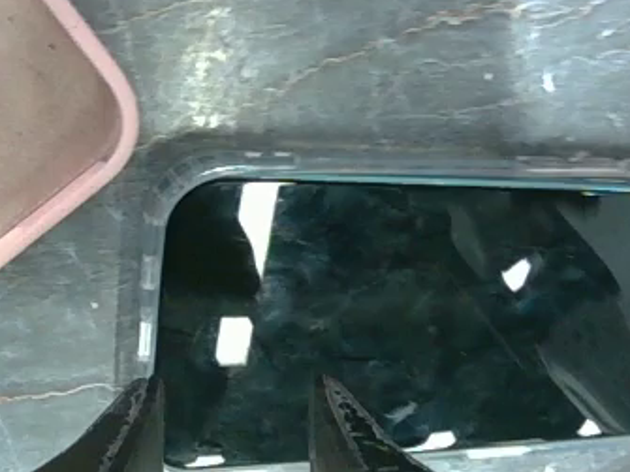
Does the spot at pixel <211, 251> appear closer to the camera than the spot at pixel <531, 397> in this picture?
Yes

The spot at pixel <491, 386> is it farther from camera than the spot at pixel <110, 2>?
Yes

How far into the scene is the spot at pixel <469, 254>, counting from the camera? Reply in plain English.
Around 7.3 inches.

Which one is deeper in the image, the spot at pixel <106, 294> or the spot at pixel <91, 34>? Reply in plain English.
The spot at pixel <106, 294>, by depth.

